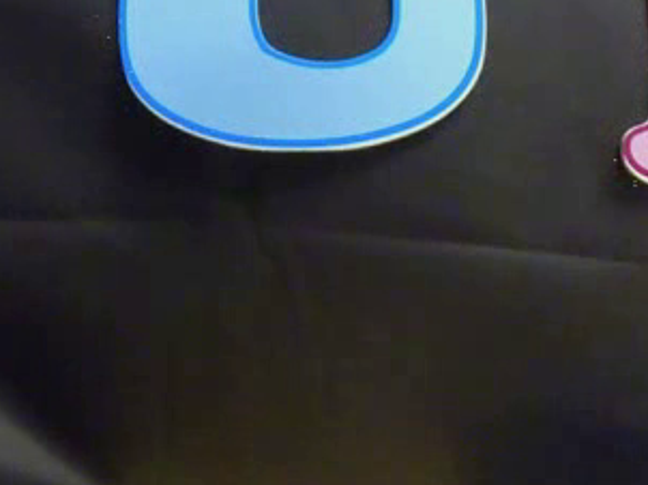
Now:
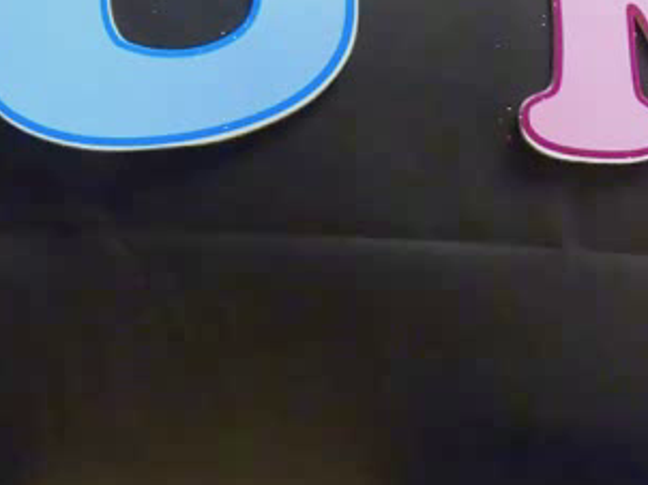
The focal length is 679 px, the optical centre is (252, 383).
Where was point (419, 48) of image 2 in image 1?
[534, 76]
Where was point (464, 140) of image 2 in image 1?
[570, 162]
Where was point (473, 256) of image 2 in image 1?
[573, 268]
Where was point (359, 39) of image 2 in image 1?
[486, 66]
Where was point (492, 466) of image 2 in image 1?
[573, 463]
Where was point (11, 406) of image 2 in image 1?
[124, 387]
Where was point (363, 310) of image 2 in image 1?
[473, 311]
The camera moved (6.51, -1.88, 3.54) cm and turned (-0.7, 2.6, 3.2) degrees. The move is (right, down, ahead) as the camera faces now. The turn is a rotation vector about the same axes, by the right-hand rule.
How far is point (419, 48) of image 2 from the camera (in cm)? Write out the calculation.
Same point in image 1: (534, 76)
Lens distortion: too large to triangulate
Estimated depth ≈ 40.6 cm
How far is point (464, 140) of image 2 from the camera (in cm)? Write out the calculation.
Same point in image 1: (570, 162)
Lens distortion: too large to triangulate
Estimated depth ≈ 42.2 cm
